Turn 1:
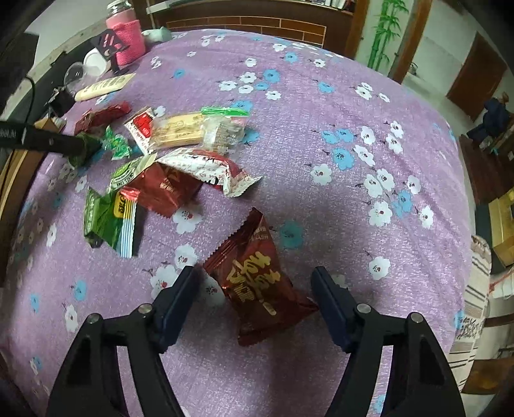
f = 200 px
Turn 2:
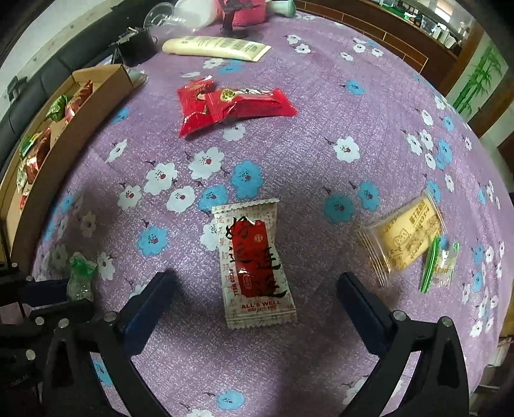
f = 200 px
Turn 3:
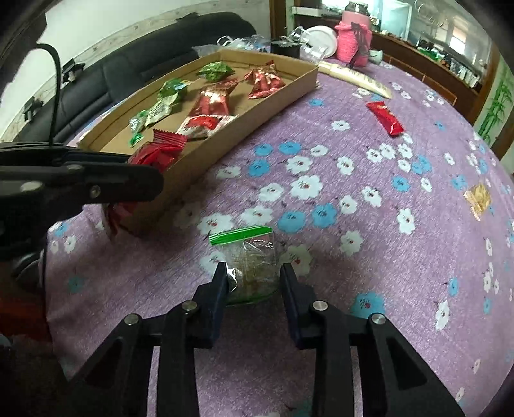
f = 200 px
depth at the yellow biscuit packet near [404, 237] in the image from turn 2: 0.105 m
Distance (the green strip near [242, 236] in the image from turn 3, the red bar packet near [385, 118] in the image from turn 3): 0.229 m
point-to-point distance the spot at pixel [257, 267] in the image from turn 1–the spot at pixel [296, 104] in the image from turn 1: 0.168 m
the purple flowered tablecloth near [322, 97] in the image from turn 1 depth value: 0.183 m
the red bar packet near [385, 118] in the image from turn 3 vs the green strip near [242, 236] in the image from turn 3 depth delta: 0.068 m
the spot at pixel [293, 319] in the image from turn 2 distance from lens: 0.099 m
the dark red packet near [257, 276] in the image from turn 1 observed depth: 0.095 m
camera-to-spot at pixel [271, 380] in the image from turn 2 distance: 0.088 m
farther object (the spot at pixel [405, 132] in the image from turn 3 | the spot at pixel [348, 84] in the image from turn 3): The spot at pixel [348, 84] in the image from turn 3
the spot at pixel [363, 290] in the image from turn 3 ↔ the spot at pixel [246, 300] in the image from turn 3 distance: 0.080 m
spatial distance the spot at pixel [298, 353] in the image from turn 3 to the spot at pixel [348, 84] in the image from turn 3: 0.370 m
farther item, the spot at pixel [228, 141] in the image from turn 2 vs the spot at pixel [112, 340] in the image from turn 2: The spot at pixel [228, 141] in the image from turn 2
